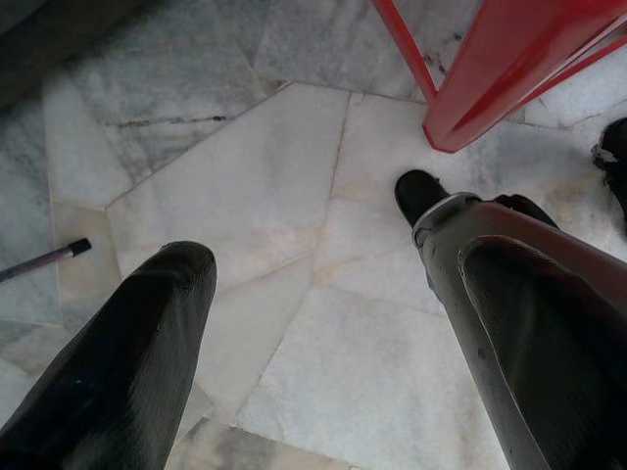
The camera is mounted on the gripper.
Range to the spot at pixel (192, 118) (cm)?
From where the picture was taken, the spot at pixel (192, 118) is about 65.3 cm away.
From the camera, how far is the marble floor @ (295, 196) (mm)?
The marble floor @ (295, 196) is at a depth of 646 mm.
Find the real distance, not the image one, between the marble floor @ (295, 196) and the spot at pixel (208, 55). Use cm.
Measured point to point, the marble floor @ (295, 196) and the spot at pixel (208, 55) are 26.2 cm apart.
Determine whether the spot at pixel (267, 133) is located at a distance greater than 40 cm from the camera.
Yes.
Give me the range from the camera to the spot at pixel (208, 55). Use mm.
Looking through the camera, the spot at pixel (208, 55) is about 630 mm away.
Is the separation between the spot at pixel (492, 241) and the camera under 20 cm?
Yes.
